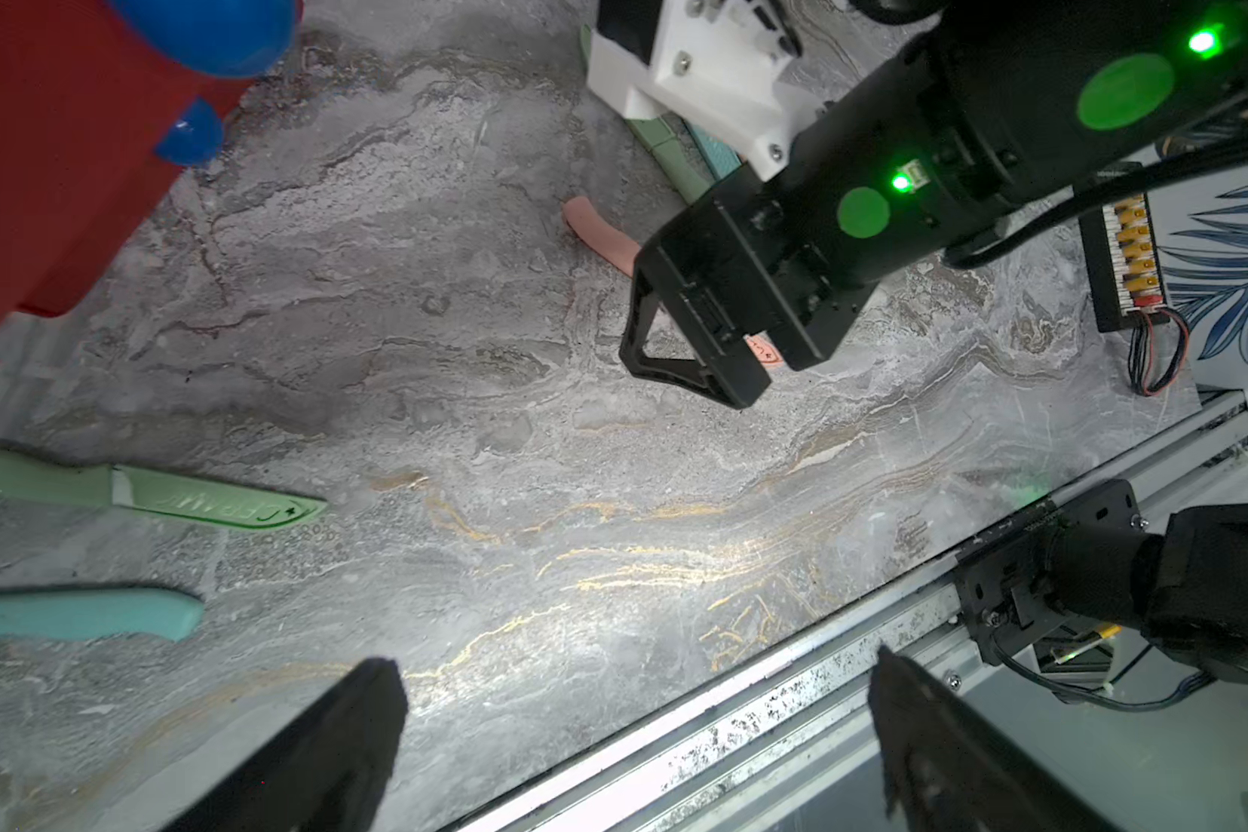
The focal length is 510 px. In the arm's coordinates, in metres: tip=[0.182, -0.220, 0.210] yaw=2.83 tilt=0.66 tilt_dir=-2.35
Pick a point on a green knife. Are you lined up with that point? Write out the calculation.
Green knife: at (80, 484)
Spot straight below the gripper: (524, 540)
Offset right in the picture ≈ -0.193 m
Offset up in the picture ≈ 0.032 m
Picture right, in the arm's axes = (cos(yaw), sin(yaw)) = (cos(2.83), sin(2.83)) = (-0.952, 0.307)
Picture up, in the arm's axes = (-sin(yaw), cos(yaw)) = (-0.307, -0.952)
Move = offset right · picture right + offset up · picture up = -0.193 · (-0.952, 0.307) + 0.032 · (-0.307, -0.952) = (0.174, -0.090) m
New position = tip + move = (0.182, -0.220) + (0.174, -0.090) = (0.356, -0.310) m
Length of the move = √(0.174² + (-0.090)²) = 0.196 m
Lined up (within 0.02 m)? 0.196 ≥ 0.02, so no
